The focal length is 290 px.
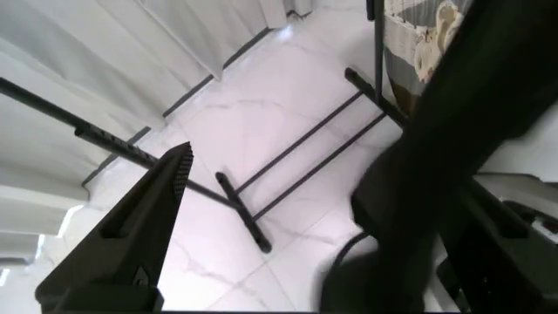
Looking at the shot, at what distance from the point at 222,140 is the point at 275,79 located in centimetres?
38.6

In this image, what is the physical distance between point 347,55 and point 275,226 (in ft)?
2.711

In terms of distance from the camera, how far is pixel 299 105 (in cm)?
127.2

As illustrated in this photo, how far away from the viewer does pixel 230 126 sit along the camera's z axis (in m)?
1.339

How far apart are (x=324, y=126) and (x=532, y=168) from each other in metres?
0.715

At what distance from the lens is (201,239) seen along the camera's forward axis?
1.173 m

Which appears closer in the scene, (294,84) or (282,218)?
(282,218)

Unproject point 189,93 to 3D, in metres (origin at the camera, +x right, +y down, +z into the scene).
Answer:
(-0.449, -0.333, 1.462)

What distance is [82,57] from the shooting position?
3.532 ft

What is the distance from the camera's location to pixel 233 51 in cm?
144.3

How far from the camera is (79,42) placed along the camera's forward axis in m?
1.044

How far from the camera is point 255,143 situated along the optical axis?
1.267 metres

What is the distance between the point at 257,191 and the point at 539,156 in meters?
0.992

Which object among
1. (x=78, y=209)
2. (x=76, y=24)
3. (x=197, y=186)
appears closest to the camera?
(x=197, y=186)

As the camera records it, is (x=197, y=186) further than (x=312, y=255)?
No

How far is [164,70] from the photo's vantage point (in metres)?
1.325

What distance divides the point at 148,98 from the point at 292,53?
0.729 m

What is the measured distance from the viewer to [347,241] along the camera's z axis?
1009mm

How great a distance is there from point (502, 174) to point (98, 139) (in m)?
0.942

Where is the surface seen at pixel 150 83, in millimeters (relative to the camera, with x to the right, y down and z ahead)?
(-593, -353, 1328)

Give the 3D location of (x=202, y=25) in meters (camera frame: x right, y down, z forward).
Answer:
(-0.338, -0.608, 1.294)

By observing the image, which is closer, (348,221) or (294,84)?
(348,221)

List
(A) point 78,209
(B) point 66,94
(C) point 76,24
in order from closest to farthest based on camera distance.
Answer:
(C) point 76,24, (B) point 66,94, (A) point 78,209
